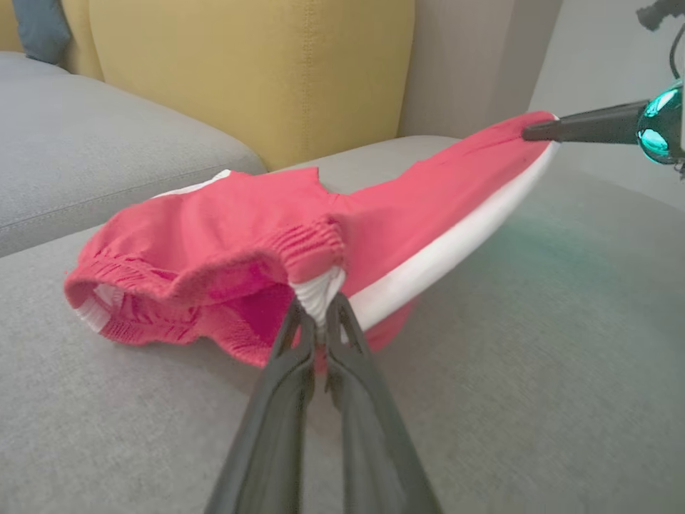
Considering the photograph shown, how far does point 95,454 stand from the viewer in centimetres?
14.7

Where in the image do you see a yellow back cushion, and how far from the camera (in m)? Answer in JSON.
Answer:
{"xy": [247, 65], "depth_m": 0.646}

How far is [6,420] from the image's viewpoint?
154 millimetres

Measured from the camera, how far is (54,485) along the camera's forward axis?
0.135 meters

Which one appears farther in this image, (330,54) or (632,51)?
(632,51)

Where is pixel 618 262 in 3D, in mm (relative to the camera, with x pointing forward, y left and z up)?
(335, -257, -5)

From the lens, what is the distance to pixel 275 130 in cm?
66.1

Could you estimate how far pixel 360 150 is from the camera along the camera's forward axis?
1.834 ft

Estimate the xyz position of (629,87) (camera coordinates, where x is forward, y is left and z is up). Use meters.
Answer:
(0.750, -0.596, 0.352)

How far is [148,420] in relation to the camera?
16.3 centimetres

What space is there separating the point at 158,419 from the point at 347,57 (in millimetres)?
616

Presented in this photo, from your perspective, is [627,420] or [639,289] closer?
[627,420]

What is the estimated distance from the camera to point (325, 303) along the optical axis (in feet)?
0.306

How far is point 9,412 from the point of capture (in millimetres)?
158

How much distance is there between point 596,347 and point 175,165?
0.569 metres

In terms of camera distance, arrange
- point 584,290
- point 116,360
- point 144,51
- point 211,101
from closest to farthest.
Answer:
1. point 116,360
2. point 584,290
3. point 211,101
4. point 144,51

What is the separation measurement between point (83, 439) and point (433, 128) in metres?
0.808

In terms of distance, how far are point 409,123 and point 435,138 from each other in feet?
0.538
